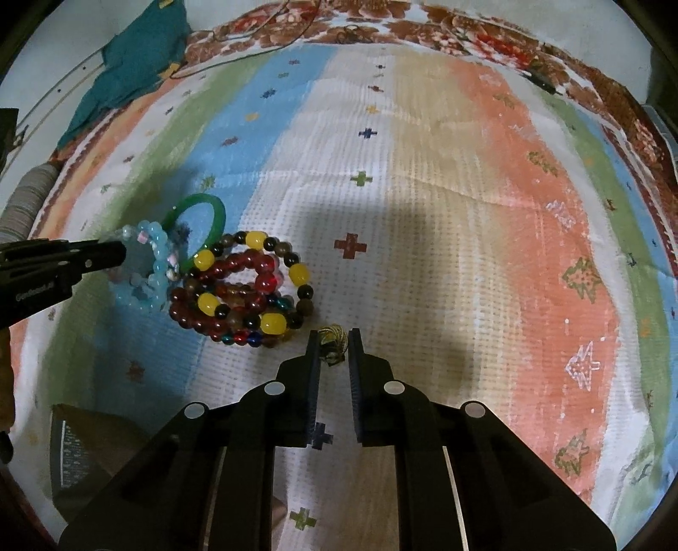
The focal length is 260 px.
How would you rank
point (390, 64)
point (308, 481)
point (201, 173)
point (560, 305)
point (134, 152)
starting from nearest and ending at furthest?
point (308, 481)
point (560, 305)
point (201, 173)
point (134, 152)
point (390, 64)

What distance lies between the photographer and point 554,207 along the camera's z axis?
0.170 metres

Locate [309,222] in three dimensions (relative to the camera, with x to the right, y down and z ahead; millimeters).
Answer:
(-19, -37, 174)

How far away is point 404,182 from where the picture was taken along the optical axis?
0.600 feet

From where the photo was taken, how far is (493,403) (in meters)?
0.119

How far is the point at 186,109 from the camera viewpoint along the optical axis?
288mm

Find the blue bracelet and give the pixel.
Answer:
(155, 263)

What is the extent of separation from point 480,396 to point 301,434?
0.361ft

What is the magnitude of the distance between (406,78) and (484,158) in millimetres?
187

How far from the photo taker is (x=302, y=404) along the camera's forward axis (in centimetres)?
7.3

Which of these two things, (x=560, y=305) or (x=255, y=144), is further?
(x=255, y=144)

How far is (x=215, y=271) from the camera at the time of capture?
15.9 cm

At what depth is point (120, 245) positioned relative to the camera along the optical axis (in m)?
0.138

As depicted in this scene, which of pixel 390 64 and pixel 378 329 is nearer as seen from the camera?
pixel 378 329

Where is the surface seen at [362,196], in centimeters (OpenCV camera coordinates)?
(1.7, -5.8, 18.0)

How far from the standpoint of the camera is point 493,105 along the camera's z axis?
9.67 inches

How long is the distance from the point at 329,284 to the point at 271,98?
0.872 feet

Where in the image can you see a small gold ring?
(332,335)

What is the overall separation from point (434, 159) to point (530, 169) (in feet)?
0.359
